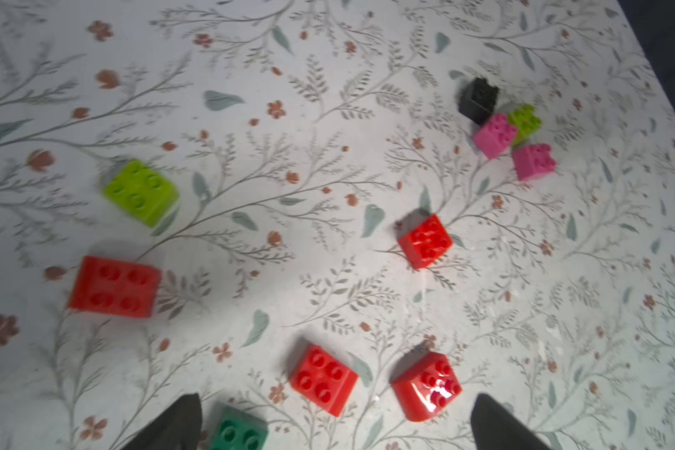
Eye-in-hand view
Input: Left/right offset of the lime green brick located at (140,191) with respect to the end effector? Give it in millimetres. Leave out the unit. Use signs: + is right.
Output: -131
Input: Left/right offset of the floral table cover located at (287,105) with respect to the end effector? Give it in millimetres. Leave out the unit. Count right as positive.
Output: -40
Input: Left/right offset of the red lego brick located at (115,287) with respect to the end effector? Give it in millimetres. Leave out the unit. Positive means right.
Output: -137
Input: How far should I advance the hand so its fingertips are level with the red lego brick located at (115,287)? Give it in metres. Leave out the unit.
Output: 0.085
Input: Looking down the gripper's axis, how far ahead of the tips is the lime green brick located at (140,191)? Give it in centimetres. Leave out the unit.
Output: 12.4
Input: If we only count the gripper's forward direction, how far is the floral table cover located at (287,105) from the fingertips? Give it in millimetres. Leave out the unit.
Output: 220
